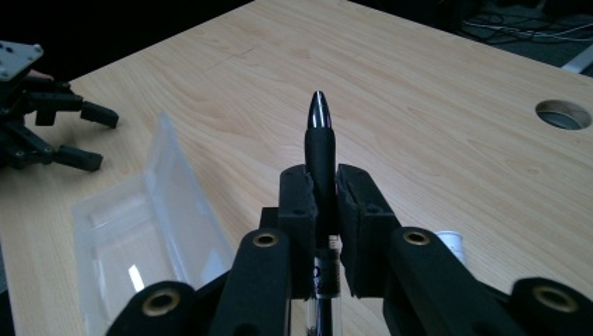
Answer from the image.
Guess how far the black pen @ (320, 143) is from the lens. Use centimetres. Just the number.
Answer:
10.4
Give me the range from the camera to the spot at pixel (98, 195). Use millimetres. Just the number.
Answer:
302
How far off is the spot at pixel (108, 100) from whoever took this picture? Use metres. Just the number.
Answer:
0.432
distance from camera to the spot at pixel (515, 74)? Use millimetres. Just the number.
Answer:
373
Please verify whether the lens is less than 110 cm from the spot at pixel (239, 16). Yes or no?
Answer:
yes
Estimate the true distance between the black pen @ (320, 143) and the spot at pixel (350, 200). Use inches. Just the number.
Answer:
1.1
